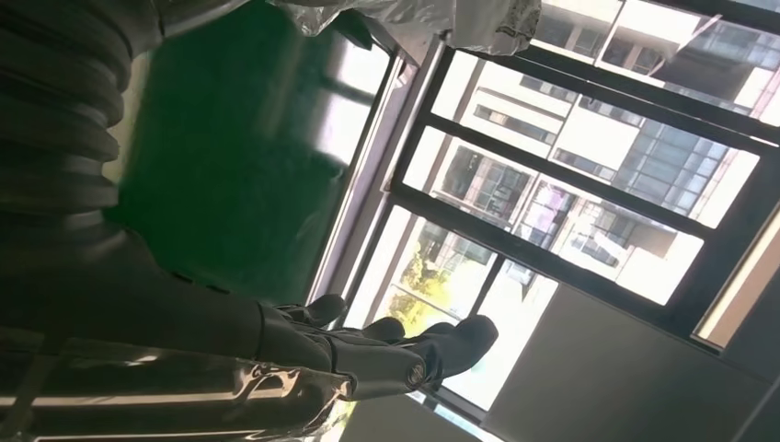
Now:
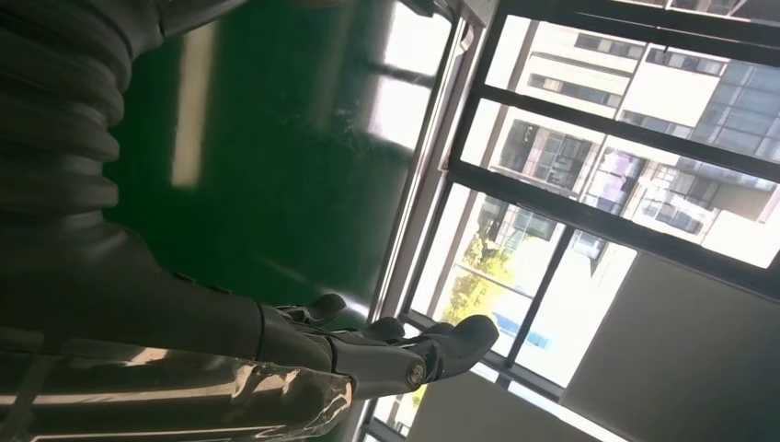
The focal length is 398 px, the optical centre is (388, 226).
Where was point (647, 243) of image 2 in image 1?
[568, 276]
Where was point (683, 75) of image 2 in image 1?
[610, 123]
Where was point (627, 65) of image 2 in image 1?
[562, 109]
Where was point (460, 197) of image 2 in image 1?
[401, 219]
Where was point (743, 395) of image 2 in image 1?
[641, 420]
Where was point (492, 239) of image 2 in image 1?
[432, 260]
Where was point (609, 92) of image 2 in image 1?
[547, 130]
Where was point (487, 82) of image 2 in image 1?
[434, 111]
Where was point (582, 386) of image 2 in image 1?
[504, 408]
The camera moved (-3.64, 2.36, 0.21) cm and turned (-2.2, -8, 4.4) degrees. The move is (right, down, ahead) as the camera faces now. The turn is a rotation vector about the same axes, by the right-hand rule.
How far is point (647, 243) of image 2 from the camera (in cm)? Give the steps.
Same point in image 1: (568, 276)
Lens distortion: small
Without the rotation = (568, 276) rotated by (2.2, 8, -4.4) degrees = (642, 247)
Shift in x = 642 - 647 = -5 px, too small to triangulate
Depth: about 255.8 cm
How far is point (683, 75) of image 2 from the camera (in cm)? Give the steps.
Same point in image 1: (610, 123)
Lens distortion: small
Without the rotation = (610, 123) rotated by (2.2, 8, -4.4) degrees = (682, 75)
Shift in x = 682 - 683 = -1 px, too small to triangulate
Depth: about 248.6 cm
